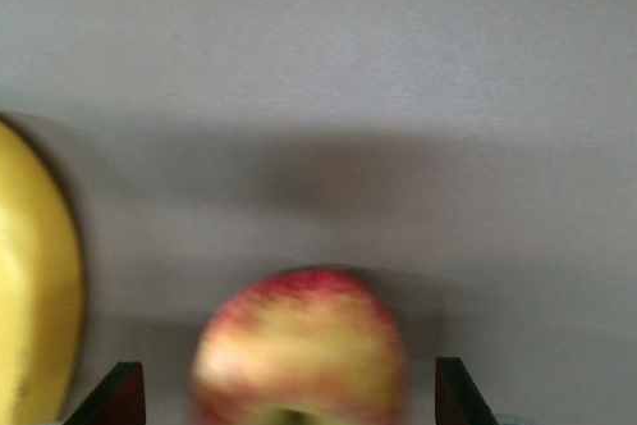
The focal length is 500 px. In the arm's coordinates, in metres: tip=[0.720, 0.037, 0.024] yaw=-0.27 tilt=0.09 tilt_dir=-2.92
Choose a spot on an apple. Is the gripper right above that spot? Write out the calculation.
Apple: pixel (301, 362)
Going straight down, the gripper lands at: (292, 370)
Offset right in the picture: about 0.005 m
Offset up in the picture: about 0.014 m
Picture right, in the arm's axes = (cos(yaw), sin(yaw)) = (cos(-0.27), sin(-0.27)) = (0.964, -0.267)
Picture up, in the arm's axes = (-sin(yaw), cos(yaw)) = (0.267, 0.964)
Move = offset right * picture right + offset up * picture up = 0.005 * (0.964, -0.267) + 0.014 * (0.267, 0.964) = (0.009, 0.012) m
Target = tip + move = (0.720, 0.037) + (0.009, 0.012) = (0.729, 0.049) m
Distance to move = sqrt(0.009^2 + 0.012^2) = 0.015 m
Lined up (within 0.02 m)? 0.015 < 0.02, so yes
